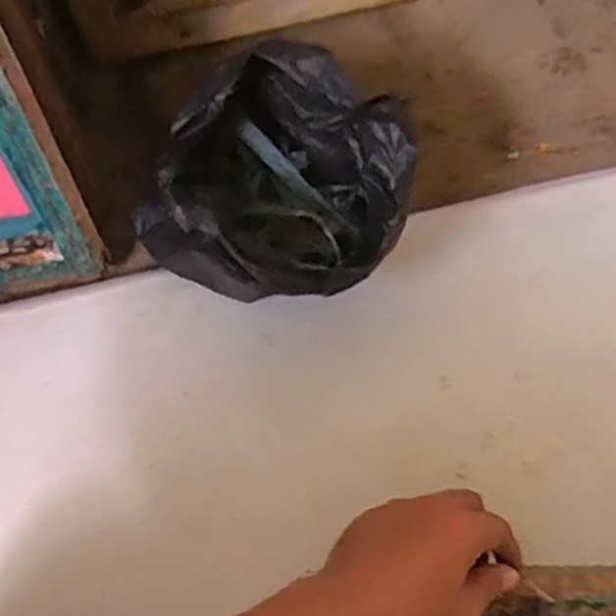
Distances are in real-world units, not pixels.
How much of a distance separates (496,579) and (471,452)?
0.101 metres

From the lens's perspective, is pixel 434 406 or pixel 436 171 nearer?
pixel 434 406

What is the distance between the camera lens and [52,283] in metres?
0.522

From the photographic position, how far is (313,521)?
1.580 feet

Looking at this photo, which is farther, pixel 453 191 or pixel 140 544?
pixel 453 191

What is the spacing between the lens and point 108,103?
1.840 ft

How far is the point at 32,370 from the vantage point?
49.8cm

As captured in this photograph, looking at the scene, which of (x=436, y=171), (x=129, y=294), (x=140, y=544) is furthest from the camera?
(x=436, y=171)

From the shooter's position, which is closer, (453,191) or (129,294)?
(129,294)

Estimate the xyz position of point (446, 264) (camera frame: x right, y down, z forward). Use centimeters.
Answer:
(11.4, -3.6, 53.3)

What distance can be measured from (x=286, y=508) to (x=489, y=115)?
0.393 meters

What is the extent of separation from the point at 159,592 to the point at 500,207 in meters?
0.403

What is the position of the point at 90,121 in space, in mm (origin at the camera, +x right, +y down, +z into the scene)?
(-187, -161, 560)

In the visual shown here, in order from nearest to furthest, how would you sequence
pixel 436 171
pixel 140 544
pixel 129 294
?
pixel 140 544
pixel 129 294
pixel 436 171

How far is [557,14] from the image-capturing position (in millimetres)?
622

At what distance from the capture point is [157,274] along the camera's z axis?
0.523m

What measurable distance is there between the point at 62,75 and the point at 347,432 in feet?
1.189

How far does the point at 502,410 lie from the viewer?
0.506m

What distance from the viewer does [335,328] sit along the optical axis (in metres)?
0.509

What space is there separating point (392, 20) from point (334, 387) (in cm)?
35.7

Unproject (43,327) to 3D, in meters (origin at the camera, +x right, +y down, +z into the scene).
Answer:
(-0.205, 0.015, 0.506)

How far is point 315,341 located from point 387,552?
0.581ft

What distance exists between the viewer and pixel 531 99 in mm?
606
